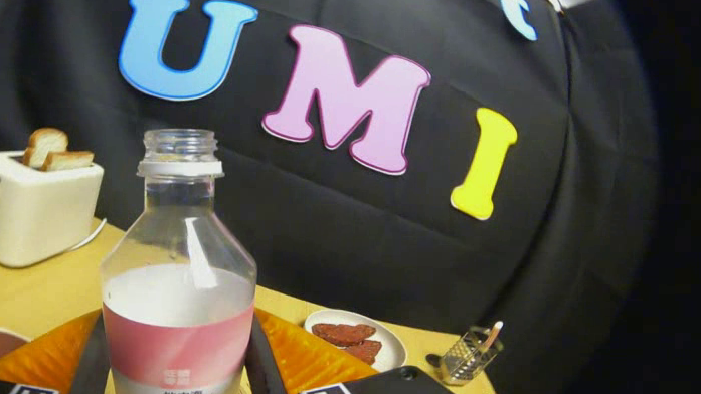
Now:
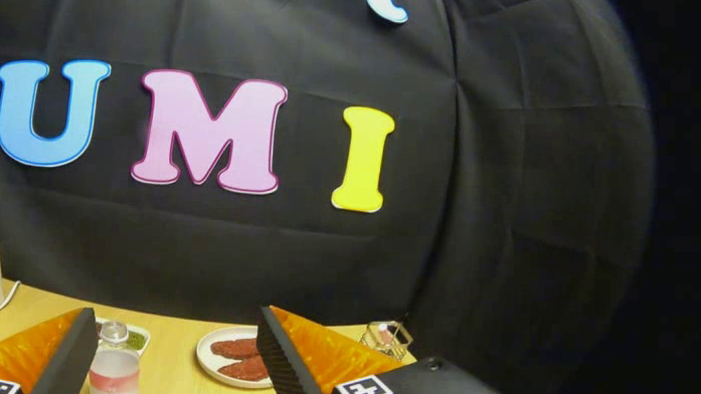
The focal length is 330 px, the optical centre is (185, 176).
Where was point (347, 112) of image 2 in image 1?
[479, 112]
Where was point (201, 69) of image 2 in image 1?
[350, 35]
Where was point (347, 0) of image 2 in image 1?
[487, 6]
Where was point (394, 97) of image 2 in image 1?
[519, 110]
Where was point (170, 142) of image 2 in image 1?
[309, 99]
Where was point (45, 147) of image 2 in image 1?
[172, 79]
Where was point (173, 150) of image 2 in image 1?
[311, 108]
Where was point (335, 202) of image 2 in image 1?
[453, 200]
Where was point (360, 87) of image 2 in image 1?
[493, 91]
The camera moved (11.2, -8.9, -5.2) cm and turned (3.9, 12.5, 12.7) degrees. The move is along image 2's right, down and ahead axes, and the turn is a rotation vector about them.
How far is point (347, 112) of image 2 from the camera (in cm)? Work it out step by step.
Match in image 1: (479, 112)
Lens distortion: too large to triangulate
Depth by eye ≈ 73.8 cm
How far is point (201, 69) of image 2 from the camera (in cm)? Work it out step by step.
Match in image 1: (350, 35)
Lens distortion: too large to triangulate
Depth by eye ≈ 76.0 cm
